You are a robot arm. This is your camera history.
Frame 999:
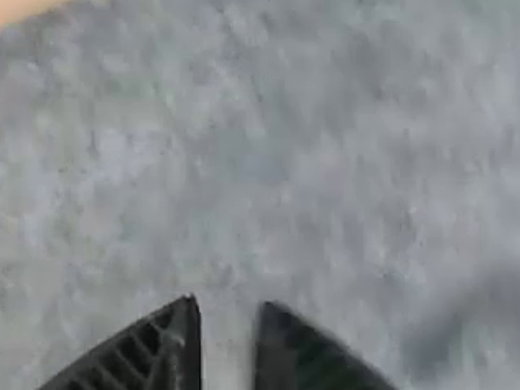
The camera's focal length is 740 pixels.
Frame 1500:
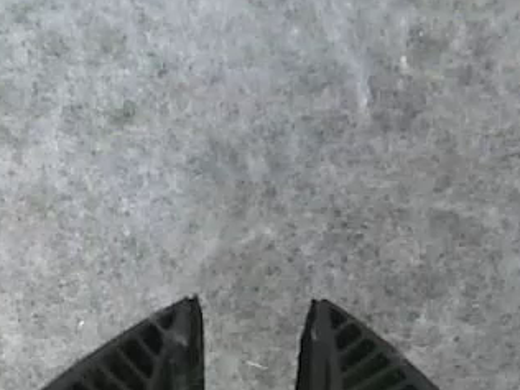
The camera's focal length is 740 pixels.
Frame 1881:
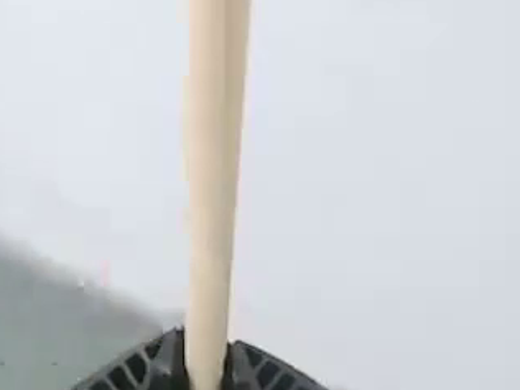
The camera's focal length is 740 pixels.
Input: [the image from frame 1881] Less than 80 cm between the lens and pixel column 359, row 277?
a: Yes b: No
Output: a
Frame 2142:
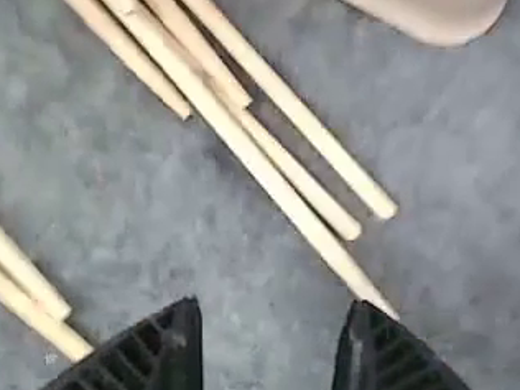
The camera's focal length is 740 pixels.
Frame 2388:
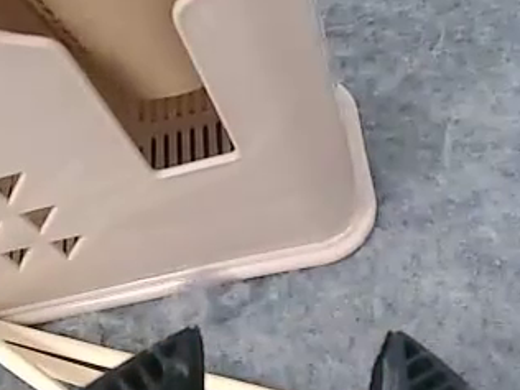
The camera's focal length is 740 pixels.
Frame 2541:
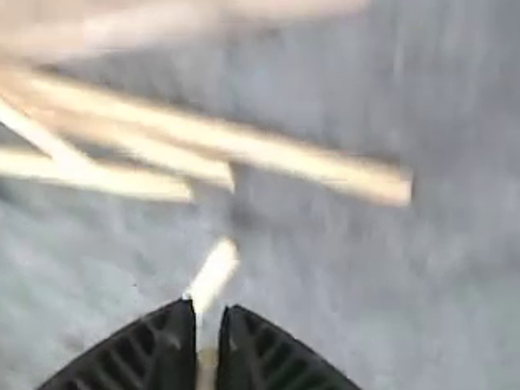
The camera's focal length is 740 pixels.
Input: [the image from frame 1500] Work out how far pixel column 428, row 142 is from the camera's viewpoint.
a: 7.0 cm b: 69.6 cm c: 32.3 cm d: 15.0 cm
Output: d
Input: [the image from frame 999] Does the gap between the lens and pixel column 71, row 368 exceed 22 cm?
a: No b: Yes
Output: a
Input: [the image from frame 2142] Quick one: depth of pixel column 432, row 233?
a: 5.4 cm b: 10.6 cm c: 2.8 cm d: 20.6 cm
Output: d
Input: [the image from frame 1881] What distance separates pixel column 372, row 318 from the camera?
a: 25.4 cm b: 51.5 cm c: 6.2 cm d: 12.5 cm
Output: b
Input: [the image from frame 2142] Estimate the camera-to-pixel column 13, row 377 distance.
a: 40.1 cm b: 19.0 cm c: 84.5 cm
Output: b
